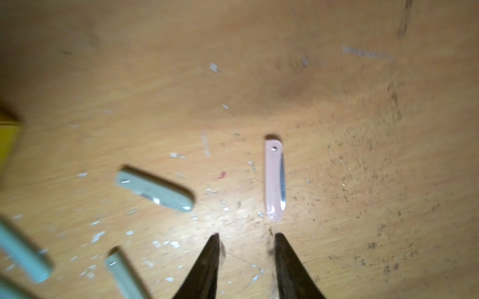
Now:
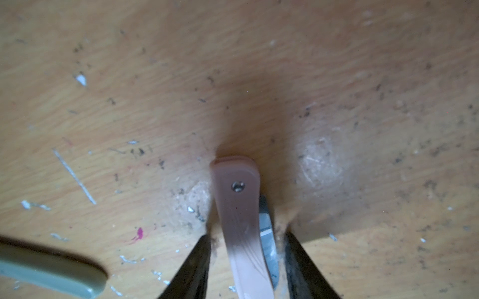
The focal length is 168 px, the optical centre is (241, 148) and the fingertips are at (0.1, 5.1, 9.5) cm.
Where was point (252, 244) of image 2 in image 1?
[275, 176]
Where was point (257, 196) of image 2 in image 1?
[280, 153]
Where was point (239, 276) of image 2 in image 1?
[268, 195]
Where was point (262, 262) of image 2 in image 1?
[279, 184]
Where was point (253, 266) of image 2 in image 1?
[275, 188]
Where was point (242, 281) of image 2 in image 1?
[270, 198]
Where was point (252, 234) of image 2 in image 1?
[276, 170]
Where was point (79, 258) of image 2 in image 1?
[186, 189]
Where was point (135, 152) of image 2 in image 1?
[235, 134]
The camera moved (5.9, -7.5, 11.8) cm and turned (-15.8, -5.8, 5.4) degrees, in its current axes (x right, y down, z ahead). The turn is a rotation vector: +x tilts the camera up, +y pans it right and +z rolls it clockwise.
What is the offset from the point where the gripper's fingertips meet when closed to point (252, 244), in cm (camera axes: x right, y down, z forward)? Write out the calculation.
Same point in image 1: (275, 176)
Lens distortion: small
Corrected for the turn = (275, 176) rotated by (15.8, 5.8, -5.4) degrees = (293, 125)
Shift in y = 125 - 244 = -119 px
Pixels from centre = 125 - 148 = -23 px
Depth = (focal length * move down - pixels from centre * move ahead) / shift = (168 * (-7.5) - (-23) * 11.8) / (-119) = (-1260 - (-271.4)) / (-119) = -988.6 / (-119) = 8.3 cm
Right of the camera ~ 0.5 cm
Down from the camera ~ 4.5 cm
Offset = (right, down, depth) - fingertips = (0.5, 4.5, 8.3) - (0.1, 5.1, 9.5) = (0.4, -0.6, -1.2) cm
Would the fingertips close on that exact spot? maybe
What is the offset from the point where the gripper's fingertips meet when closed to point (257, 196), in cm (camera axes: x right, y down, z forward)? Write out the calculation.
Same point in image 1: (280, 153)
Lens distortion: small
Corrected for the turn = (280, 153) rotated by (15.8, 5.8, -5.4) degrees = (298, 100)
Shift in y = 100 - 196 = -96 px
Pixels from centre = 100 - 148 = -48 px
Depth = (focal length * move down - pixels from centre * move ahead) / shift = (168 * (-7.5) - (-48) * 11.8) / (-96) = (-1260 - (-566.4)) / (-96) = -693.6 / (-96) = 7.2 cm
Right of the camera ~ 0.7 cm
Down from the camera ~ 1.9 cm
Offset = (right, down, depth) - fingertips = (0.7, 1.9, 7.2) - (0.1, 5.1, 9.5) = (0.6, -3.2, -2.3) cm
Would the fingertips close on that exact spot? no
